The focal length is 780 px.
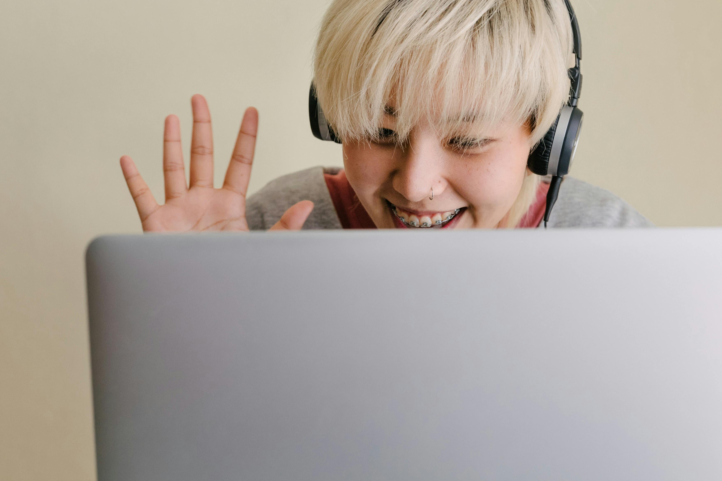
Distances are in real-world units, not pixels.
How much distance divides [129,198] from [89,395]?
0.47 metres

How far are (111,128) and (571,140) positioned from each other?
116 centimetres

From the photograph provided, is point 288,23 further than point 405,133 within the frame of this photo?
Yes

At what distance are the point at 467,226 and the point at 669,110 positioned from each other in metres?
1.03

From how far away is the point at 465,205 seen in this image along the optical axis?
3.47 feet

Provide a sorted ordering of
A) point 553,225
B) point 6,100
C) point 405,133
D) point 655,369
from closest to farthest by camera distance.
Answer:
point 655,369 → point 405,133 → point 553,225 → point 6,100

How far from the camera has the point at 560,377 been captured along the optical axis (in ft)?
1.30

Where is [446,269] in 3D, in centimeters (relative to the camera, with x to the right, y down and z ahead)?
(4, 2, 40)

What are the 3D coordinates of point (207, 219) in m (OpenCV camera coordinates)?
(-0.21, -0.03, 1.10)

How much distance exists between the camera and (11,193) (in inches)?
70.9

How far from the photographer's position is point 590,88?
1.86 meters

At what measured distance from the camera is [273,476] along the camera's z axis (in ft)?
1.33

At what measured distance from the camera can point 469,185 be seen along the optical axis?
3.32 ft

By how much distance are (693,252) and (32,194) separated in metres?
1.68

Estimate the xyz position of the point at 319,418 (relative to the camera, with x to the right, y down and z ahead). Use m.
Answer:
(-0.02, 0.09, 0.40)

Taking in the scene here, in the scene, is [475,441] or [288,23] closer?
[475,441]

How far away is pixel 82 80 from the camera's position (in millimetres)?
1796

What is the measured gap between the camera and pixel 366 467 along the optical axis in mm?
403

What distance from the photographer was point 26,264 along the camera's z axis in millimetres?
1803

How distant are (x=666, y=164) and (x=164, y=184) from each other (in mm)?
1184

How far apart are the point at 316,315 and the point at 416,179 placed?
0.57 meters

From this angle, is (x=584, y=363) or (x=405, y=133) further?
(x=405, y=133)

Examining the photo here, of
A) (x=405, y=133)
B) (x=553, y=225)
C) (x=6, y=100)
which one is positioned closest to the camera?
(x=405, y=133)
